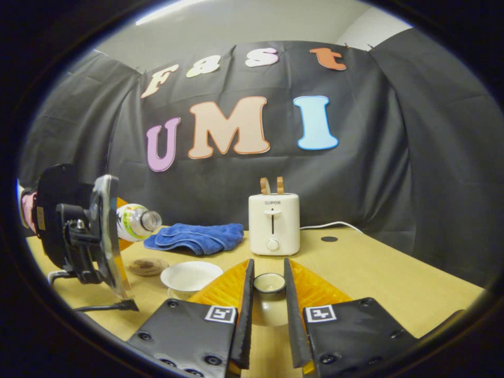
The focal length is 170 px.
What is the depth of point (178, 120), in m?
0.782
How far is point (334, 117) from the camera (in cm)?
68.4
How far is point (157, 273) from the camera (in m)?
0.264
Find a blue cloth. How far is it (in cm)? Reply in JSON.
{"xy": [206, 239], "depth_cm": 43.1}
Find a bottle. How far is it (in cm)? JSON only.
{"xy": [138, 221], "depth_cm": 21.1}
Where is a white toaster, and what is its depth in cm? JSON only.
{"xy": [273, 208], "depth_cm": 41.8}
